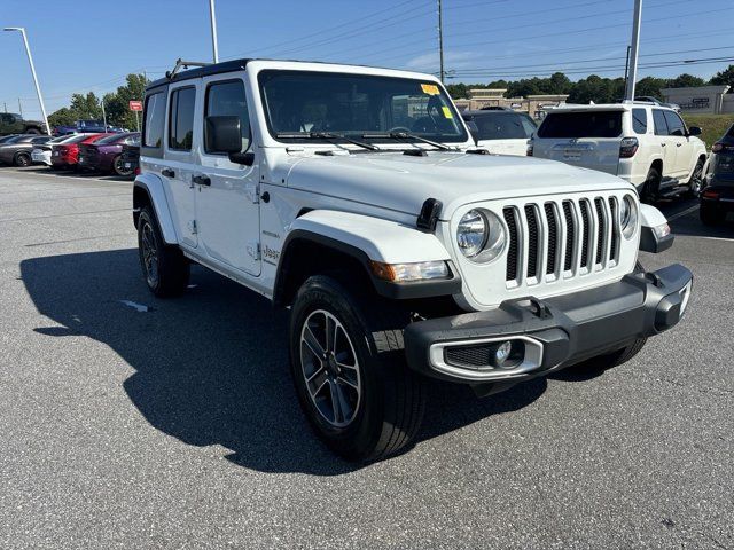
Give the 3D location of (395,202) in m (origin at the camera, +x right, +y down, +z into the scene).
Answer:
(0.13, -0.34, 2.80)

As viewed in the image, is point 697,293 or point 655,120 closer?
point 697,293

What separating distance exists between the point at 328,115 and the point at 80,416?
2418 millimetres

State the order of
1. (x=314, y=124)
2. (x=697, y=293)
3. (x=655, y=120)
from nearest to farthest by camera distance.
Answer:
(x=314, y=124) < (x=697, y=293) < (x=655, y=120)

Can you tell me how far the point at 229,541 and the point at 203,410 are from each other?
1225mm

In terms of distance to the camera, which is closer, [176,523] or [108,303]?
[176,523]

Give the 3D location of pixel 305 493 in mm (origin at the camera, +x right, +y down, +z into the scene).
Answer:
(-282, 1005, 2758)

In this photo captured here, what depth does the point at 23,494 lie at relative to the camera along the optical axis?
2.77 meters

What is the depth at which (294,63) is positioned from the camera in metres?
4.05

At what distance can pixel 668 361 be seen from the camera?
4.17 meters

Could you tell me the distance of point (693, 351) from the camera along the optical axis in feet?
14.3

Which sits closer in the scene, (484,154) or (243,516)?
(243,516)

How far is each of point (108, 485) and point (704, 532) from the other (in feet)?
8.63

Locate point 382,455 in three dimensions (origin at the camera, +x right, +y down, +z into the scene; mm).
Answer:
(74, 860, 2855)

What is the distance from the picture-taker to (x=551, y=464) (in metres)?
2.96

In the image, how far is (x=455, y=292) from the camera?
2.56m

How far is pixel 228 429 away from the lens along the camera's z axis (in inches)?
132

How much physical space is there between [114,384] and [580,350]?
2.96 m

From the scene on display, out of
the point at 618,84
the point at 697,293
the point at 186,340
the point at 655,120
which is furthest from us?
the point at 618,84

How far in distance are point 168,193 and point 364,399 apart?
3.44 metres

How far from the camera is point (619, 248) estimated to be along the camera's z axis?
10.4 ft

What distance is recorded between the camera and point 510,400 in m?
3.65

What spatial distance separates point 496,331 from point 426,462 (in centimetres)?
94
